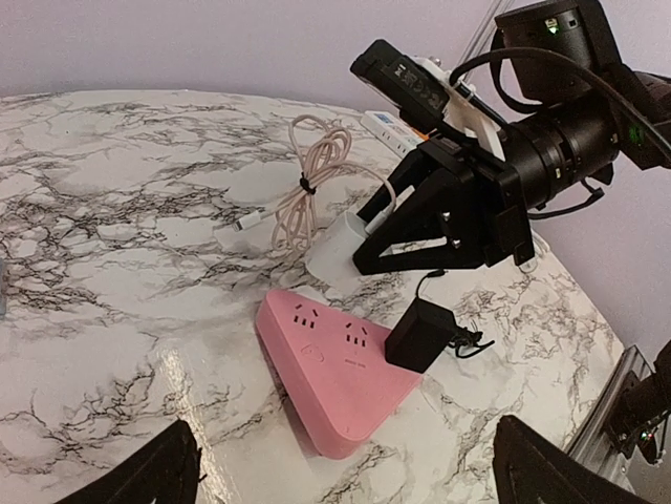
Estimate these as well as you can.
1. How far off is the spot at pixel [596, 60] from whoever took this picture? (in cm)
15.6cm.
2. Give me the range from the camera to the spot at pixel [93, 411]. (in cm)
17.8cm.
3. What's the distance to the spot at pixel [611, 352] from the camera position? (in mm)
480mm.
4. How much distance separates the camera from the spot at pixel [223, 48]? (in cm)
50.2cm.
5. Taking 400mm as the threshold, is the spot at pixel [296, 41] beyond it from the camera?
Yes.
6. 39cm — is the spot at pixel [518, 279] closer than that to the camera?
No.
